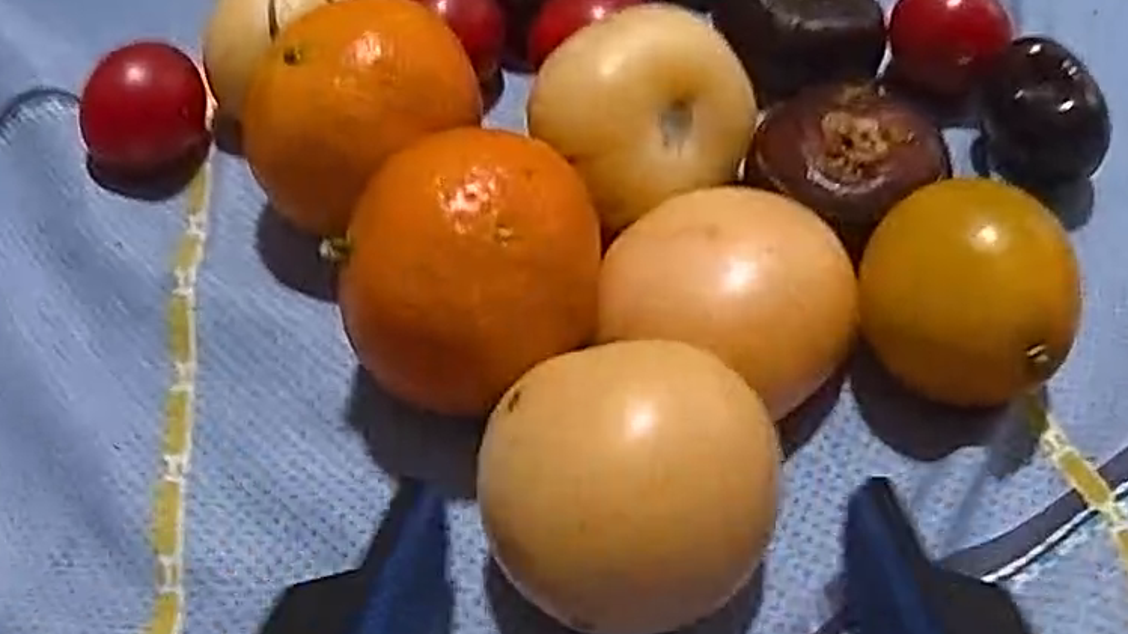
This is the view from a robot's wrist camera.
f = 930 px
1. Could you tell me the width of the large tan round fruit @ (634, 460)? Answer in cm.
Maybe 3.8 centimeters.
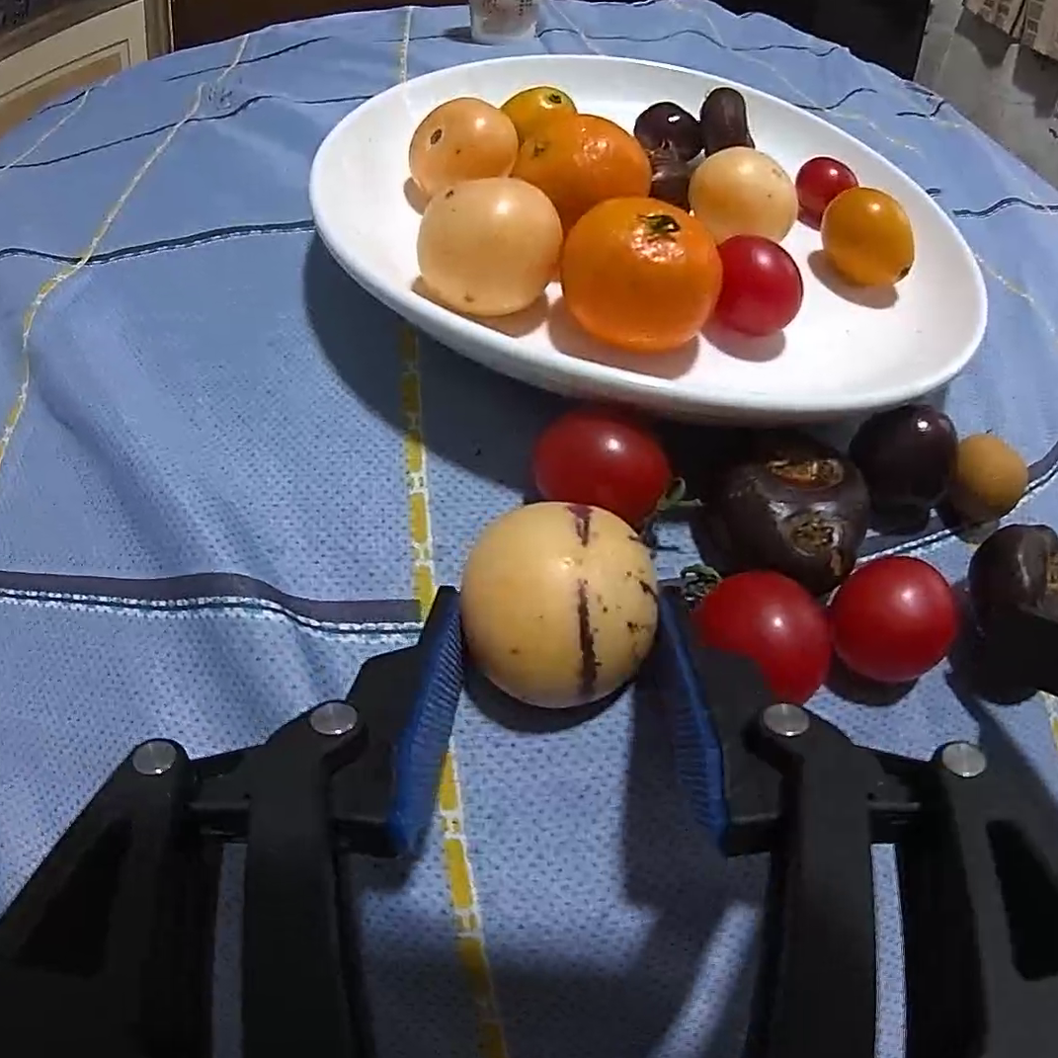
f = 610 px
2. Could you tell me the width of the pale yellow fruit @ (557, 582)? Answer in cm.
Maybe 3.6 centimeters.
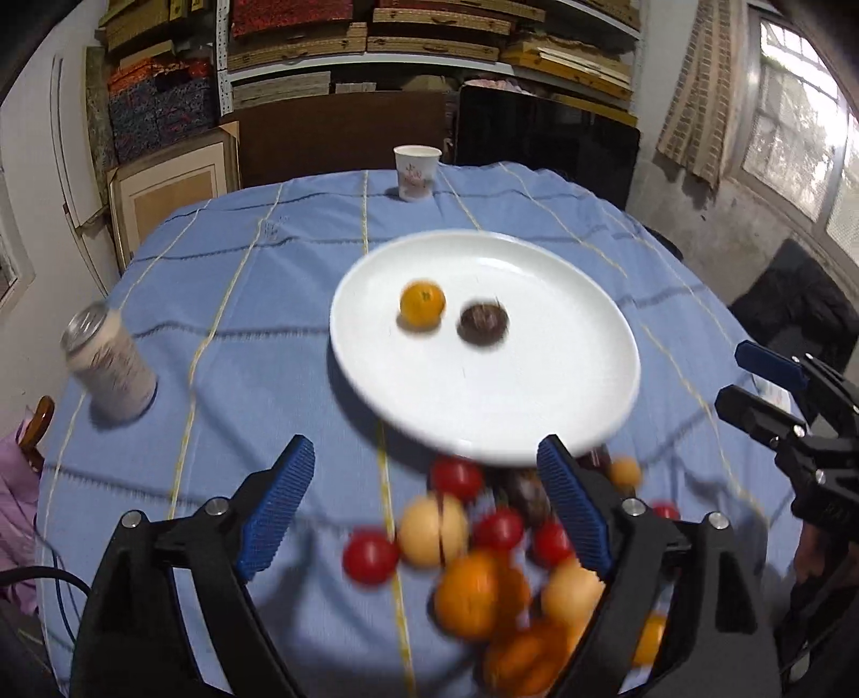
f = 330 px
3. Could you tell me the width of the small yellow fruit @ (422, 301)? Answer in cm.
Maybe 3.6 centimeters.
